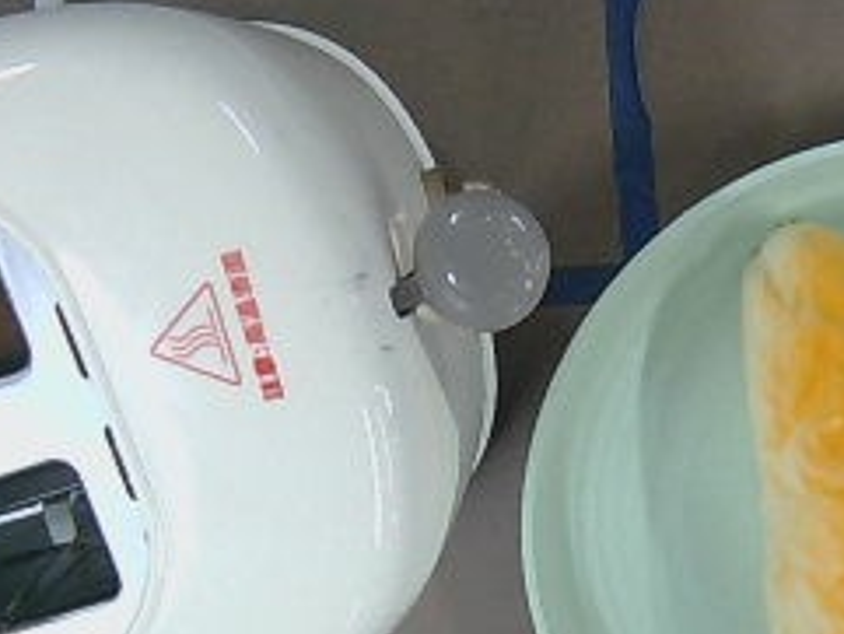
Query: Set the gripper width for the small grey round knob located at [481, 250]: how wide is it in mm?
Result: 23 millimeters
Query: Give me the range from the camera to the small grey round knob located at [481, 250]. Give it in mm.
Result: 280 millimeters
